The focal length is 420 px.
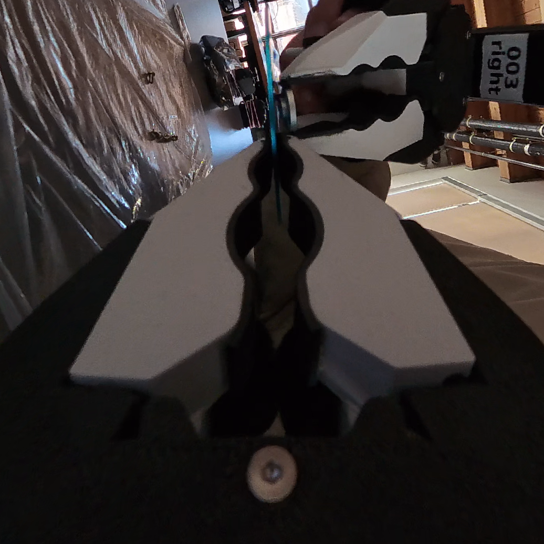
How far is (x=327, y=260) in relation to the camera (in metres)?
0.09

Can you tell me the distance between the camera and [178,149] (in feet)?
0.97

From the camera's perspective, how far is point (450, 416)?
0.212ft

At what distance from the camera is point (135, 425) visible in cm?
6.6

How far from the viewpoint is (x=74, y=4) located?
17.2 cm

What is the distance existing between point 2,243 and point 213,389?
81mm

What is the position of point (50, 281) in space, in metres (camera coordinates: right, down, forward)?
(-0.069, 0.001, 0.138)

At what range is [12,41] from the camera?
129mm

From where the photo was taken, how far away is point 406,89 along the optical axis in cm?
22.8

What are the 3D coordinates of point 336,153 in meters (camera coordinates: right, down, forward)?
(0.029, -0.055, 0.183)

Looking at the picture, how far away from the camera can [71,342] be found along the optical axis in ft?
0.24

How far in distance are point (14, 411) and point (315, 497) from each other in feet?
0.14

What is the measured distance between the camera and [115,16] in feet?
0.71

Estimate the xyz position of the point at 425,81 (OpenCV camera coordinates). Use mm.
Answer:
(87, -109, 221)
